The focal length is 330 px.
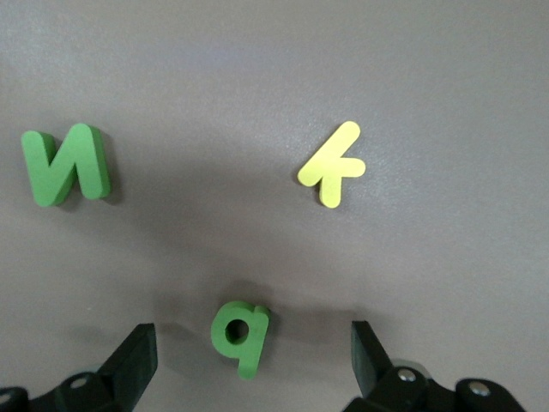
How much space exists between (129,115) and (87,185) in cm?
3.4

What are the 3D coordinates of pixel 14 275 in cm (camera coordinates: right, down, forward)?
(-11.7, 3.0, 14.6)

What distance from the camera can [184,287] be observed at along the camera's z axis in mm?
148

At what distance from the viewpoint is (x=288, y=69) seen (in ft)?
0.462

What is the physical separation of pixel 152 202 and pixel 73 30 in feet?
0.257

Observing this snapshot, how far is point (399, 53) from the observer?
0.463ft

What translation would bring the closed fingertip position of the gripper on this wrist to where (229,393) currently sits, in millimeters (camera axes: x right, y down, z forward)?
(-11, 27, -11)

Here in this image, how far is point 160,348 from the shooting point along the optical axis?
0.151m

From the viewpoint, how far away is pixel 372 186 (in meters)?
0.146

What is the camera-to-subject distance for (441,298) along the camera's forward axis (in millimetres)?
151

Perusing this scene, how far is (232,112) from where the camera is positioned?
0.466ft

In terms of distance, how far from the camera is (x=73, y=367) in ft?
0.493

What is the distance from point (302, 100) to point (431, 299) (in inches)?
4.19

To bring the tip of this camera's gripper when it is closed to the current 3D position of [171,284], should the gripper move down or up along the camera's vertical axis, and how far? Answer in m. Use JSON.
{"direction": "up", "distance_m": 0.025}

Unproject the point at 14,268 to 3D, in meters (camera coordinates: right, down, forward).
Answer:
(-0.116, 0.027, 0.146)

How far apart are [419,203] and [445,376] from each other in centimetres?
8.3

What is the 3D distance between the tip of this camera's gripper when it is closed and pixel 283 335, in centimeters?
1.9

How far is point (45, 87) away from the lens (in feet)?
0.457

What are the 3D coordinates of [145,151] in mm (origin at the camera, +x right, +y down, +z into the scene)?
(-56, -24, 143)

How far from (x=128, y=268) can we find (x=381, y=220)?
0.376 feet

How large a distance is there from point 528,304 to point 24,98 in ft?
0.794

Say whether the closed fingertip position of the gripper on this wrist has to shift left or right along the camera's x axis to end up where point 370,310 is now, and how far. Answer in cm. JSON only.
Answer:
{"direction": "right", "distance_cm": 5.4}
